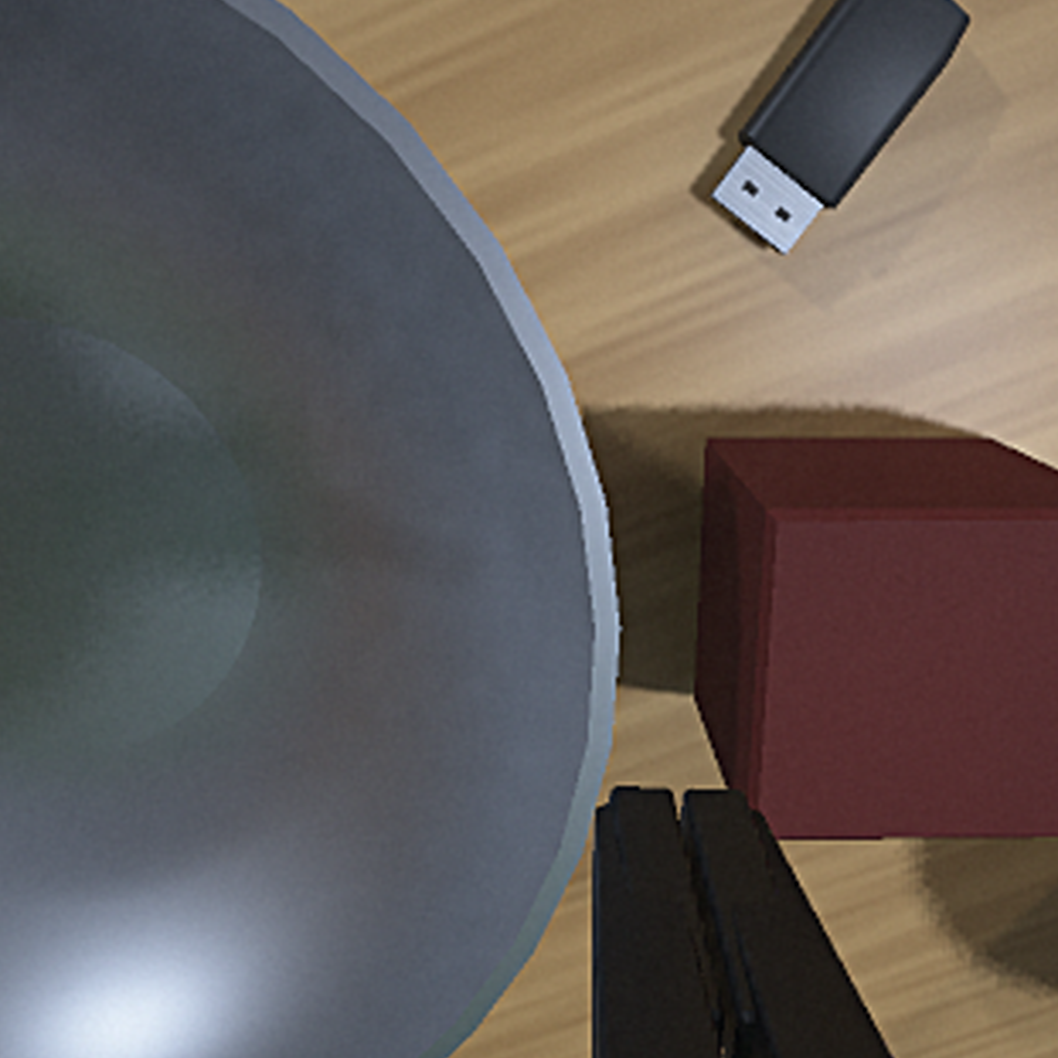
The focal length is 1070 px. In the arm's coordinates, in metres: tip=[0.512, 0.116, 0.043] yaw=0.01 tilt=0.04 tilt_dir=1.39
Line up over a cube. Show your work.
Cube: pixel (906, 634)
Spot straight below the gripper: (608, 561)
Gap right in the image: about 0.033 m
Gap up in the image: about 0.007 m (measured parallel to the ground, though from here the point appears below the landing spot)
Image right, in the arm's axes = (cos(yaw), sin(yaw)) = (cos(0.01), sin(0.01)) = (1.000, 0.010)
Image up, in the arm's axes = (-sin(yaw), cos(yaw)) = (-0.010, 1.000)
Move = gap right * image right + gap up * image up = 0.033 * (1.000, 0.010) + 0.007 * (-0.010, 1.000) = (0.033, 0.007) m
New position = tip + move = (0.512, 0.116) + (0.033, 0.007) = (0.545, 0.123) m
Distance to move = sqrt(0.033^2 + 0.007^2) = 0.034 m
Already lined up (within 0.02 m)? 0.034 >= 0.02, so no
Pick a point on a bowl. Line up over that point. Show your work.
Bowl: pixel (86, 556)
Spot straight below the gripper: (608, 561)
Gap right in the image: about -0.084 m
Gap up in the image: about -0.001 m
Image right, in the arm's axes = (cos(yaw), sin(yaw)) = (cos(0.01), sin(0.01)) = (1.000, 0.010)
Image up, in the arm's axes = (-sin(yaw), cos(yaw)) = (-0.010, 1.000)
Move = gap right * image right + gap up * image up = -0.084 * (1.000, 0.010) + (-0.001) * (-0.010, 1.000) = (-0.084, -0.002) m
New position = tip + move = (0.512, 0.116) + (-0.084, -0.002) = (0.428, 0.114) m
Distance to move = sqrt((-0.084)^2 + (-0.002)^2) = 0.084 m
Already lined up (within 0.02 m)? 0.084 >= 0.02, so no
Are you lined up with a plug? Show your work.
Plug: pixel (841, 100)
Spot straight below the gripper: (608, 561)
Gap right in the image: about 0.028 m
Gap up in the image: about 0.072 m
Image right, in the arm's axes = (cos(yaw), sin(yaw)) = (cos(0.01), sin(0.01)) = (1.000, 0.010)
Image up, in the arm's axes = (-sin(yaw), cos(yaw)) = (-0.010, 1.000)
Move = gap right * image right + gap up * image up = 0.028 * (1.000, 0.010) + 0.072 * (-0.010, 1.000) = (0.027, 0.072) m
New position = tip + move = (0.512, 0.116) + (0.027, 0.072) = (0.539, 0.188) m
Distance to move = sqrt(0.027^2 + 0.072^2) = 0.077 m
Lined up (within 0.02 m)? 0.077 >= 0.02, so no
